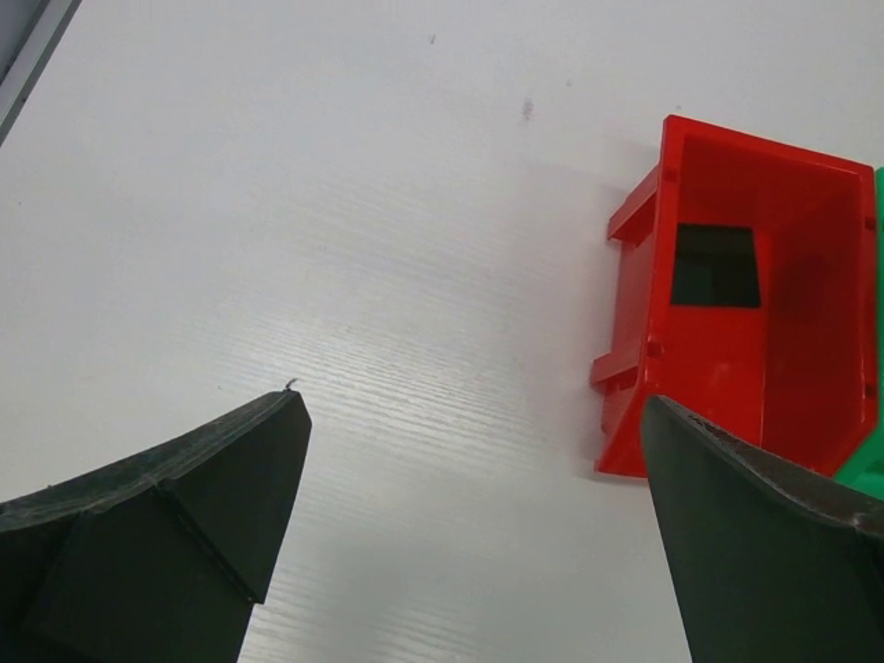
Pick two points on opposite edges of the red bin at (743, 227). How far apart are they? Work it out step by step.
True size: about 12.9 cm
Opposite edges: (616, 296), (874, 294)
Apparent size = sqrt((874 - 616)^2 + (296 - 294)^2) = 258 px
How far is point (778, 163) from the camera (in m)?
0.32
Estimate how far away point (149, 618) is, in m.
0.08
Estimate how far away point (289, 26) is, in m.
0.36
